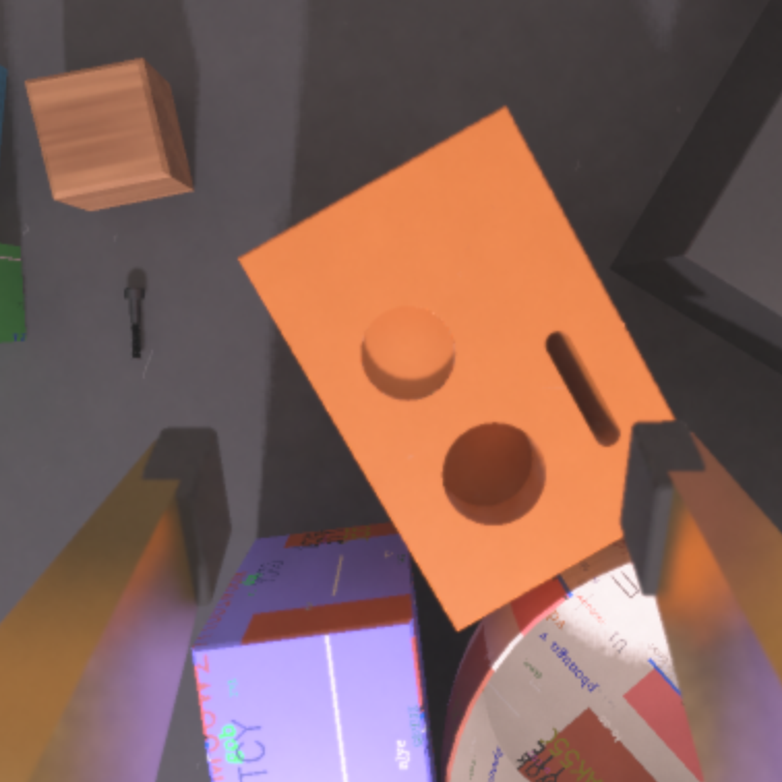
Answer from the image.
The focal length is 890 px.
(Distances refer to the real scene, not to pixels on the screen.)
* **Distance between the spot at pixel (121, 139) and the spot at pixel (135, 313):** 5.1 centimeters
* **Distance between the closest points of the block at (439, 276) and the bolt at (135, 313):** 4.0 centimeters
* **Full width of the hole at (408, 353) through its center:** 2.0 centimeters
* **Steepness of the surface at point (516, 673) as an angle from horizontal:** 0°
